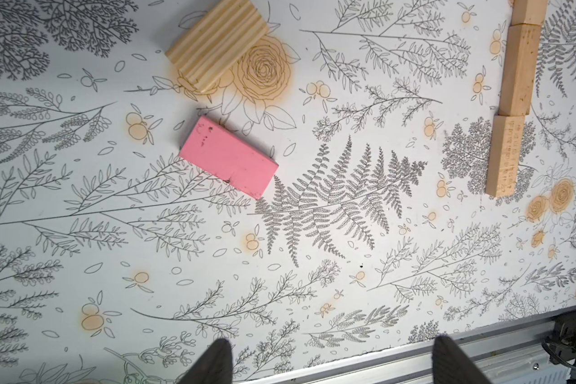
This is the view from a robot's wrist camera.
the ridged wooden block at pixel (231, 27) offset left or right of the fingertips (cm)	6 to the left
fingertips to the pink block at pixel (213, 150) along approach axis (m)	0.12
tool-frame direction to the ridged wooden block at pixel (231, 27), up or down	up
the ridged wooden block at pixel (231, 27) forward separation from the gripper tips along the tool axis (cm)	14
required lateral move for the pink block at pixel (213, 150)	left
